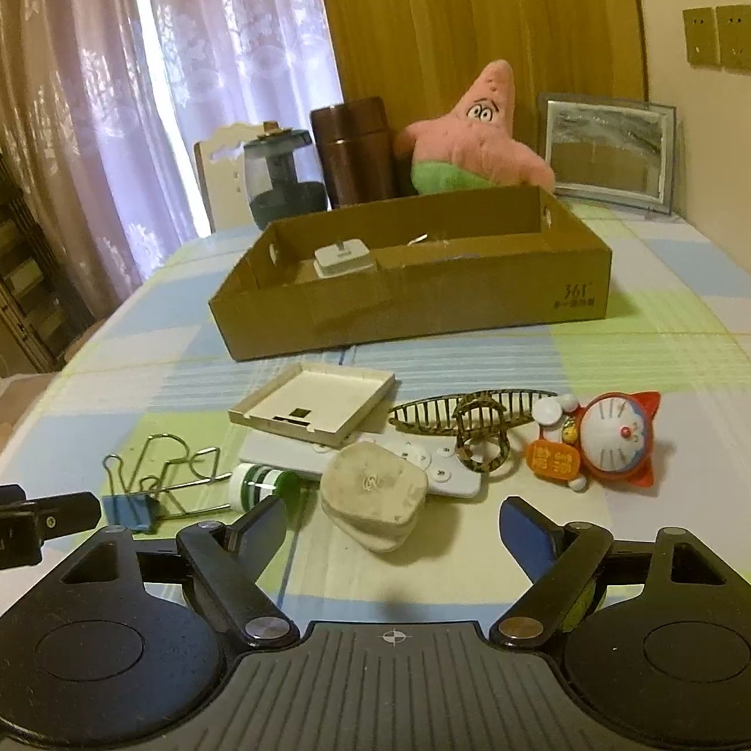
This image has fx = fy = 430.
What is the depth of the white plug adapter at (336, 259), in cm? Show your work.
Real size ≈ 6.2 cm
Opposite edges: (313, 266), (369, 251)
Size in the image = √((369 - 313)² + (266 - 251)²) = 58 px
Depth = focal length · real size / size in the image = 430 · 6.2 / 58 = 46.0 cm
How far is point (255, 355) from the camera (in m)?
0.37
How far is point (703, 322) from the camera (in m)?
0.31
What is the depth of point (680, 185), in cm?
48.7
